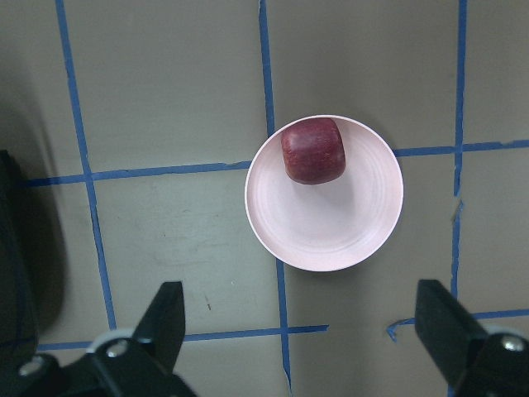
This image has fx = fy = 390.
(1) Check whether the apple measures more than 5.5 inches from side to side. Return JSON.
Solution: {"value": false}
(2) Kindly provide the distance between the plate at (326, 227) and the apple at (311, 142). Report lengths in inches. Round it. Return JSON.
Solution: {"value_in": 5}
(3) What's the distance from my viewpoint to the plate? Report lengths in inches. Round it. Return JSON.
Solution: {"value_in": 20}
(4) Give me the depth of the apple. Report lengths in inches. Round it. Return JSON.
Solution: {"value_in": 16}
